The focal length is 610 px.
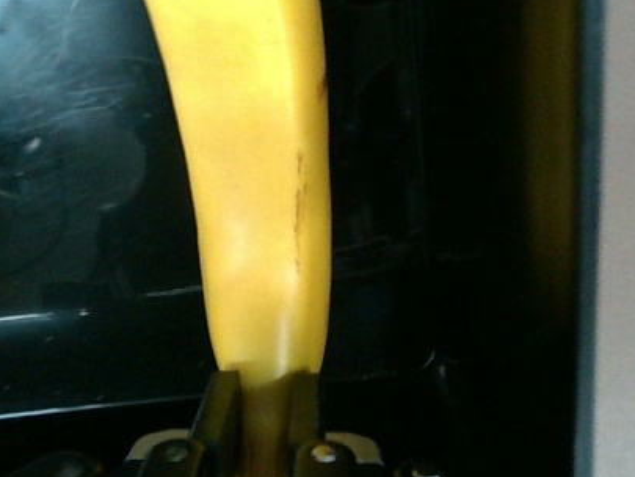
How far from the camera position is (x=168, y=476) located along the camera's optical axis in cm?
11.2

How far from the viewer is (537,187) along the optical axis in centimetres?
13.3

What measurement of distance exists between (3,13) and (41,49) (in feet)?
0.047

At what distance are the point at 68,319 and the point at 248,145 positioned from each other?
4.57 inches

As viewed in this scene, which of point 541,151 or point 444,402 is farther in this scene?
point 444,402

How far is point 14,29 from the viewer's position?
0.570 feet

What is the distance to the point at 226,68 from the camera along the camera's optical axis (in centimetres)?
12.8

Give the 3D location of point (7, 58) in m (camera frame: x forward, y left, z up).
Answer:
(0.177, 0.094, 0.054)

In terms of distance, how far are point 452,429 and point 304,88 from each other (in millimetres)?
128

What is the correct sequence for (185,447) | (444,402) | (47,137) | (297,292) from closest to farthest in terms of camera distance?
1. (185,447)
2. (297,292)
3. (47,137)
4. (444,402)

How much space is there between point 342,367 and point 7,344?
120 mm

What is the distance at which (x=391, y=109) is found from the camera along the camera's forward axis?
0.187 m

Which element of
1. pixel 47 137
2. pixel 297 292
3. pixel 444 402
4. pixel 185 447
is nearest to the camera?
pixel 185 447

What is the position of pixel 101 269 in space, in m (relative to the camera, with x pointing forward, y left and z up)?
(0.204, 0.073, -0.010)

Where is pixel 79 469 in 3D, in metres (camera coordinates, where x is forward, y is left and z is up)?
(0.112, 0.044, -0.042)

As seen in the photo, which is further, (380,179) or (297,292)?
(380,179)

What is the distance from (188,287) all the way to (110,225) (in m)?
0.033

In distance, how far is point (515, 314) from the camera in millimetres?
154

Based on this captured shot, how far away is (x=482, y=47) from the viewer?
149mm

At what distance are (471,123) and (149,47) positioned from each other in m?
0.096

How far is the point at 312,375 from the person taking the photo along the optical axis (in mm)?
152

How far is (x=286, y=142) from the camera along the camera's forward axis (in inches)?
5.24

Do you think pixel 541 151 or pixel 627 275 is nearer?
pixel 541 151
